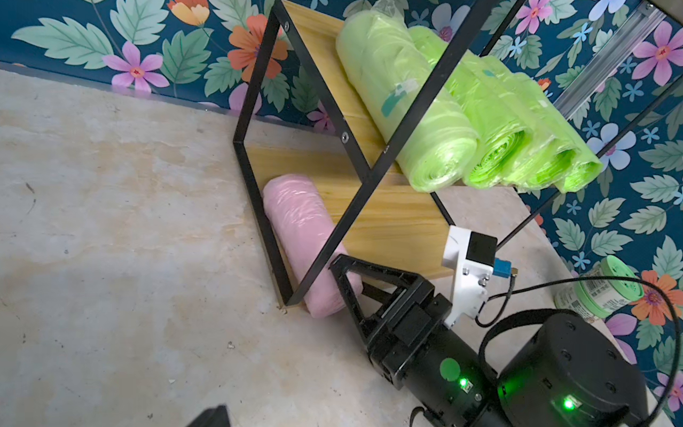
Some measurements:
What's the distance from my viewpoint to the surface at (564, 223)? About 28.2 inches.
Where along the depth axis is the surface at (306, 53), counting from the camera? About 11.7 inches.
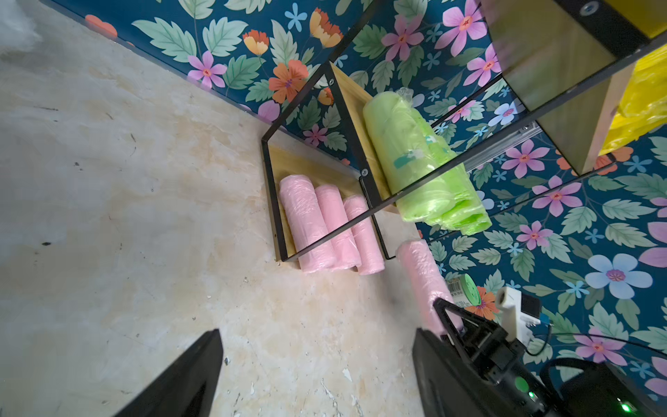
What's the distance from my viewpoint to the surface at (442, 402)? About 3.0 inches.
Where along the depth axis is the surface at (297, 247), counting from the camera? About 13.1 inches.
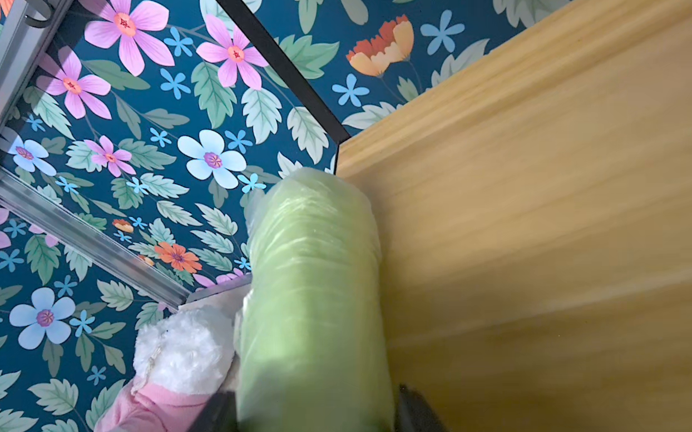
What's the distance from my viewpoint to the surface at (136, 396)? About 16.2 inches.
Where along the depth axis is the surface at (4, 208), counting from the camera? About 21.2 inches.
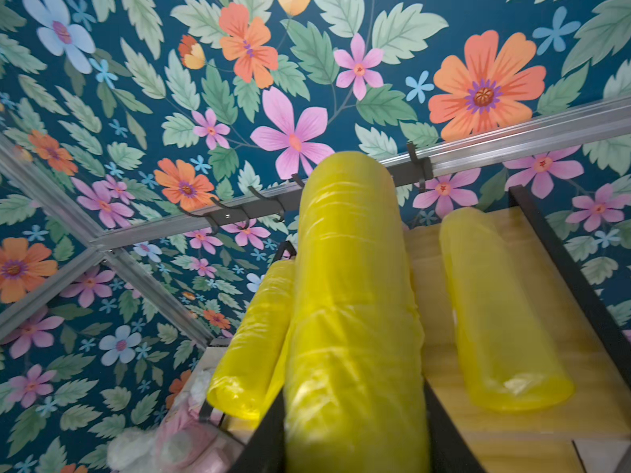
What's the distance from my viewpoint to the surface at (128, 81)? About 16.2 inches.
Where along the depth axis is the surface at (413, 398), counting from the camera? About 2.8 inches.
